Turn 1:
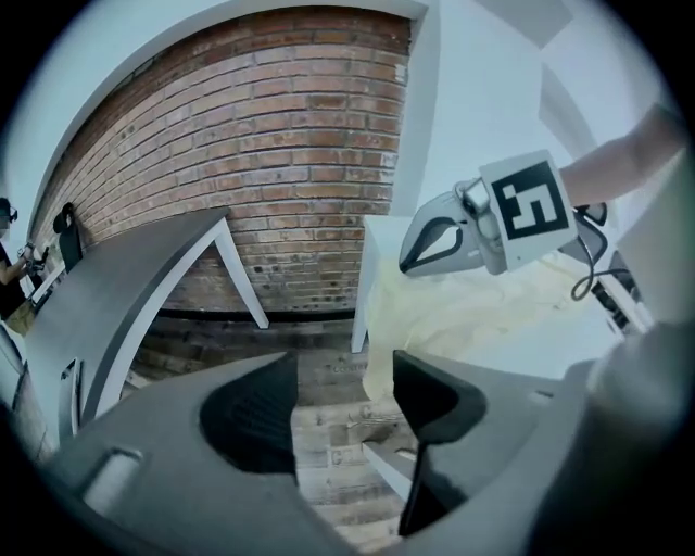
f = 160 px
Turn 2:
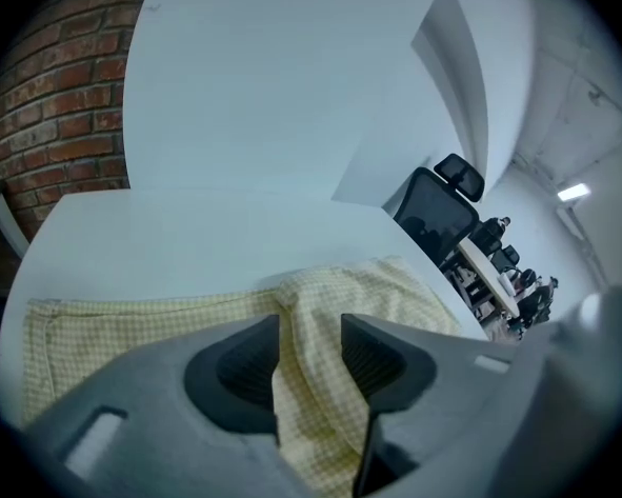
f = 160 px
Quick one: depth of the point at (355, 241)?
29.5 centimeters
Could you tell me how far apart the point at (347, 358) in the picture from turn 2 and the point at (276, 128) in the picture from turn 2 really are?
30.3 centimeters
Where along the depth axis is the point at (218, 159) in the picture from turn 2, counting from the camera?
21.1 centimeters
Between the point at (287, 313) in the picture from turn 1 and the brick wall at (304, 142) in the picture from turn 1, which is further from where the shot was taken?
The point at (287, 313) in the picture from turn 1
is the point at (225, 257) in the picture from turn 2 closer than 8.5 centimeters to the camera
No
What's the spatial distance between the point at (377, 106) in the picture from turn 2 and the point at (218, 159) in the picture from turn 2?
32.3 centimeters
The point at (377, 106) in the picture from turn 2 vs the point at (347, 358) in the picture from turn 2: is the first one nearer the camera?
No
